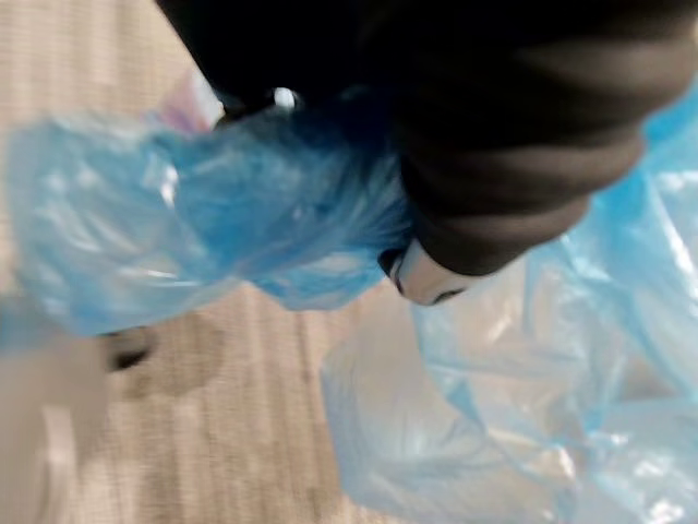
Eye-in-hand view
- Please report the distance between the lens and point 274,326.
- From the lens, point 274,326 is about 578 millimetres away.
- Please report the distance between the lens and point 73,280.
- From the lens, point 73,280 is about 83 millimetres away.
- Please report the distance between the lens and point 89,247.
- From the lens, point 89,247 is about 81 millimetres away.
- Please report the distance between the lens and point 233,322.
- From the lens, point 233,322 is about 547 millimetres away.
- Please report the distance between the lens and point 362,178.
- From the lens, point 362,178 is about 76 millimetres away.
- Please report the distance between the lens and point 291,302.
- From the lens, point 291,302 is about 131 millimetres away.
